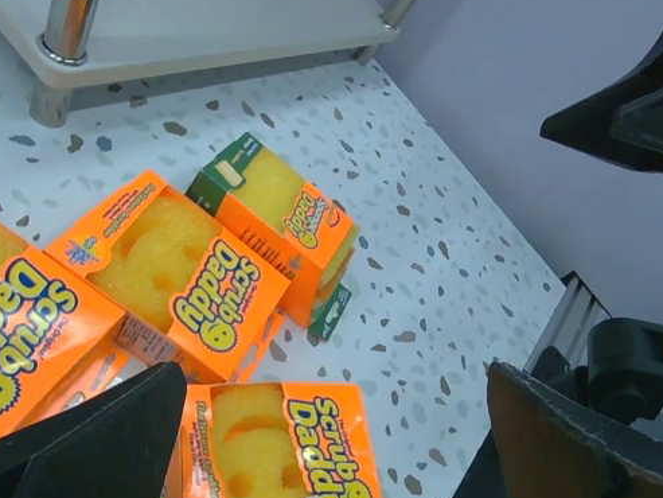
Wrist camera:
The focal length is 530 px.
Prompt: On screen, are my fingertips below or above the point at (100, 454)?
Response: Above

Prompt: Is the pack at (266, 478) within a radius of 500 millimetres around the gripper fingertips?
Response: Yes

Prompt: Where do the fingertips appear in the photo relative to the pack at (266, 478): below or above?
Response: Above

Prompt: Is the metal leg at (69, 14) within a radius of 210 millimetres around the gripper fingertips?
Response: No

